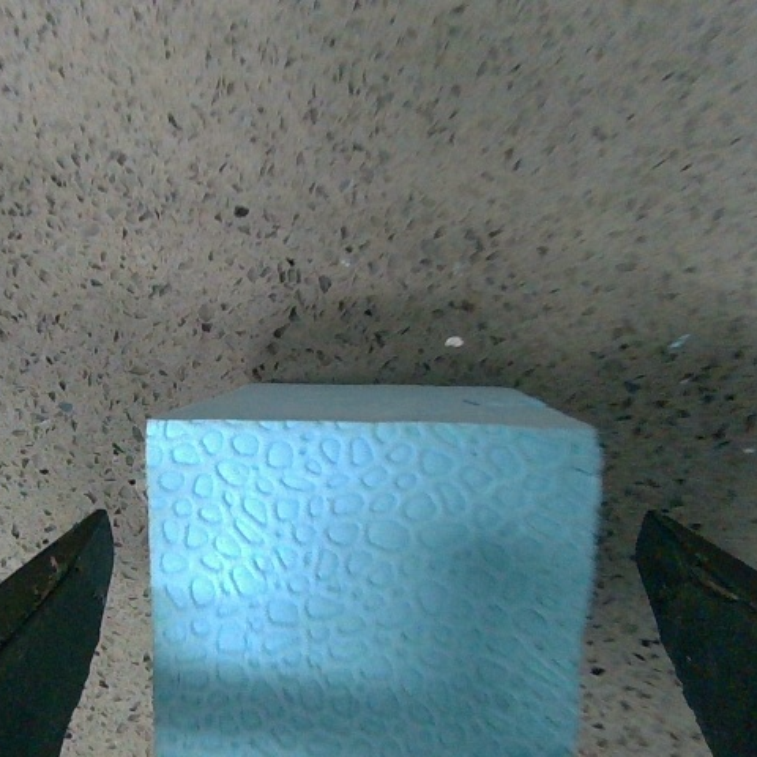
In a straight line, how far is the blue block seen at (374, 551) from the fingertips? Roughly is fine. Something like 1in.
